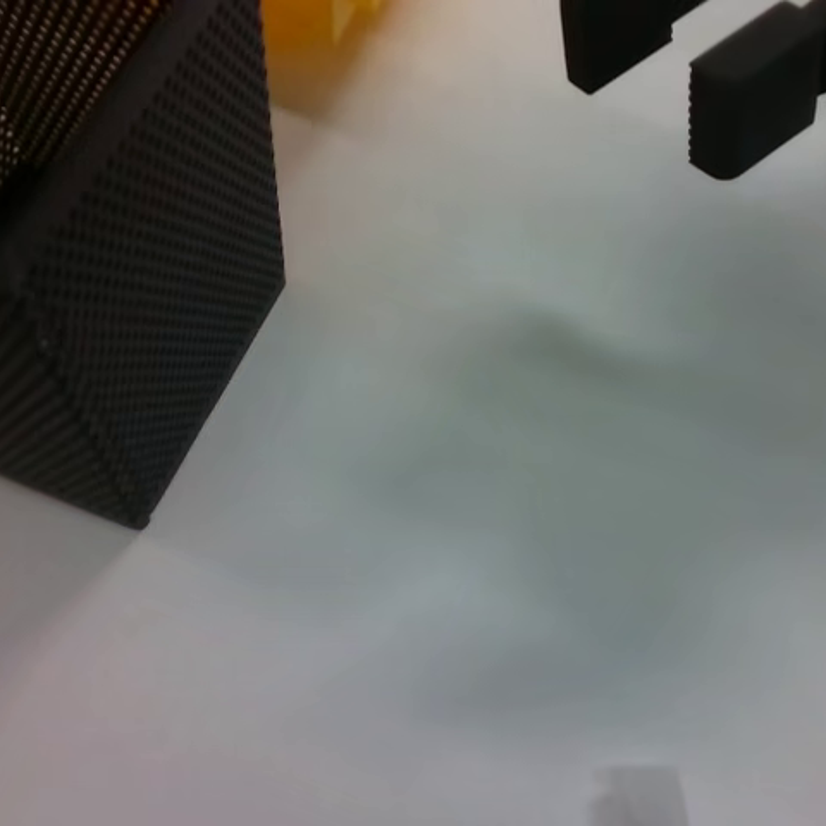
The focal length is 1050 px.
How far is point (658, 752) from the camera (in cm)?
22.2
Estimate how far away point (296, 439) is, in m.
0.244
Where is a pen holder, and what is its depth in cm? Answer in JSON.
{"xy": [102, 293], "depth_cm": 16.3}
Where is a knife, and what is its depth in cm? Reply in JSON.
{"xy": [634, 797], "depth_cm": 21.8}
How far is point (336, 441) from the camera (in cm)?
24.5
